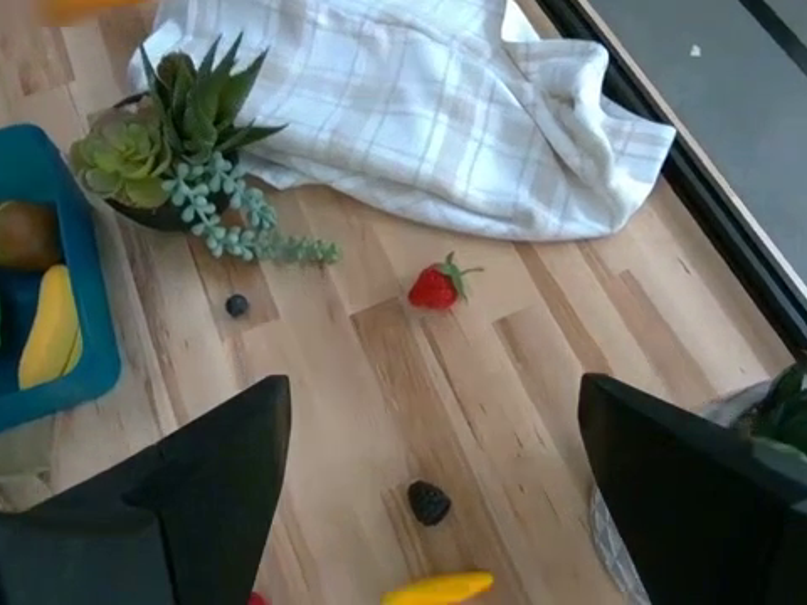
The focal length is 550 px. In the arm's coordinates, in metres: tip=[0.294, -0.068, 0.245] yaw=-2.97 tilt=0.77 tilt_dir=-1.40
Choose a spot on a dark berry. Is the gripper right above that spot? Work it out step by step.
Dark berry: at (427, 501)
Where the gripper would land: (410, 494)
Error right in the image: about 0.010 m
Error up in the image: about -0.004 m
Image right, in the arm's axes = (cos(yaw), sin(yaw)) = (cos(-2.97), sin(-2.97)) = (-0.985, -0.171)
Image up, in the arm's axes = (-sin(yaw), cos(yaw)) = (0.171, -0.985)
Move = error right * image right + error up * image up = 0.010 * (-0.985, -0.171) + (-0.004) * (0.171, -0.985) = (-0.011, 0.002) m
New position = tip + move = (0.294, -0.068) + (-0.011, 0.002) = (0.283, -0.066) m
Distance to move = sqrt((-0.011)^2 + 0.002^2) = 0.011 m
Lined up (within 0.02 m)? 0.011 < 0.02, so yes
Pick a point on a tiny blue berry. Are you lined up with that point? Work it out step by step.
Tiny blue berry: at (234, 306)
Where the gripper would land: (410, 494)
Error right in the image: about -0.121 m
Error up in the image: about 0.122 m
Image right, in the arm's axes = (cos(yaw), sin(yaw)) = (cos(-2.97), sin(-2.97)) = (-0.985, -0.171)
Image up, in the arm's axes = (-sin(yaw), cos(yaw)) = (0.171, -0.985)
Move = error right * image right + error up * image up = -0.121 * (-0.985, -0.171) + 0.122 * (0.171, -0.985) = (0.140, -0.099) m
New position = tip + move = (0.294, -0.068) + (0.140, -0.099) = (0.434, -0.167) m
Distance to move = sqrt(0.140^2 + (-0.099)^2) = 0.171 m
Lined up (within 0.02 m)? 0.171 >= 0.02, so no
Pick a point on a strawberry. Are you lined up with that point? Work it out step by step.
Strawberry: at (432, 286)
Where the gripper would land: (410, 494)
Error right in the image: about 0.016 m
Error up in the image: about 0.133 m
Image right, in the arm's axes = (cos(yaw), sin(yaw)) = (cos(-2.97), sin(-2.97)) = (-0.985, -0.171)
Image up, in the arm's axes = (-sin(yaw), cos(yaw)) = (0.171, -0.985)
Move = error right * image right + error up * image up = 0.016 * (-0.985, -0.171) + 0.133 * (0.171, -0.985) = (0.007, -0.134) m
New position = tip + move = (0.294, -0.068) + (0.007, -0.134) = (0.301, -0.202) m
Distance to move = sqrt(0.007^2 + (-0.134)^2) = 0.134 m
Lined up (within 0.02 m)? 0.134 >= 0.02, so no
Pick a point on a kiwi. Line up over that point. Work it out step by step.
Kiwi: at (10, 232)
Where the gripper would land: (410, 494)
Error right in the image: about -0.259 m
Error up in the image: about 0.157 m
Image right, in the arm's axes = (cos(yaw), sin(yaw)) = (cos(-2.97), sin(-2.97)) = (-0.985, -0.171)
Image up, in the arm's axes = (-sin(yaw), cos(yaw)) = (0.171, -0.985)
Move = error right * image right + error up * image up = -0.259 * (-0.985, -0.171) + 0.157 * (0.171, -0.985) = (0.282, -0.110) m
New position = tip + move = (0.294, -0.068) + (0.282, -0.110) = (0.576, -0.178) m
Distance to move = sqrt(0.282^2 + (-0.110)^2) = 0.303 m
Lined up before moving (within 0.02 m)? 0.303 >= 0.02, so no
